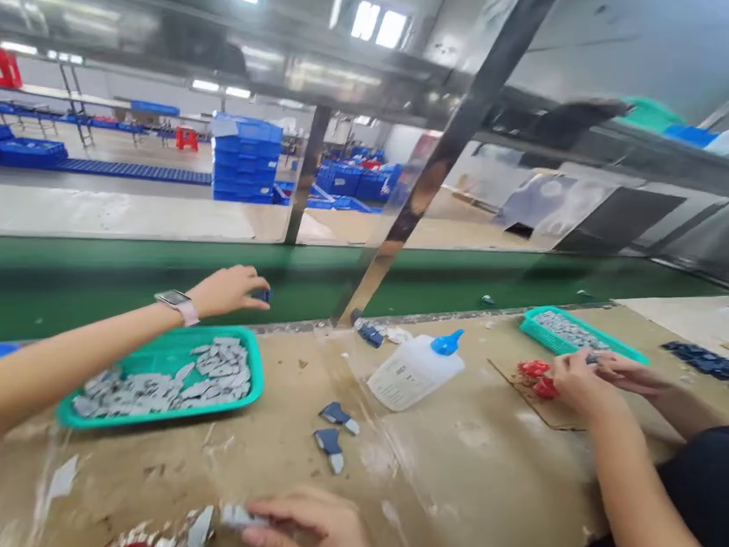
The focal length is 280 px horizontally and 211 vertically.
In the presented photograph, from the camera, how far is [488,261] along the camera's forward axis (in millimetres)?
1426

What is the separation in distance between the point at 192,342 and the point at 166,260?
362 mm

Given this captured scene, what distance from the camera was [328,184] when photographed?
11.779 feet

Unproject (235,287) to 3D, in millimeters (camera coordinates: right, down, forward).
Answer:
(-184, 27, 370)

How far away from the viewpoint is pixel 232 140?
5.266 feet

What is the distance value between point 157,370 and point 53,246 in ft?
1.86

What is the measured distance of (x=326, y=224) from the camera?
1.07 m

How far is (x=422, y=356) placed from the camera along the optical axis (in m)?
0.36

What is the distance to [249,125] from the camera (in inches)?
59.83

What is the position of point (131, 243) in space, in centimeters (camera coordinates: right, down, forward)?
(-60.5, -10.6, 62.4)

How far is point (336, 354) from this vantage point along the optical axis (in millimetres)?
487

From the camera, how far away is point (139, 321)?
0.814 ft

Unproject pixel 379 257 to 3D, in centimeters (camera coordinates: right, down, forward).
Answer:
(1.9, -3.0, 42.2)

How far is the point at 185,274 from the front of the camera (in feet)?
2.01

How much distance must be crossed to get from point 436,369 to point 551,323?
559 millimetres

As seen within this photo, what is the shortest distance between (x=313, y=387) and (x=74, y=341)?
1.038ft
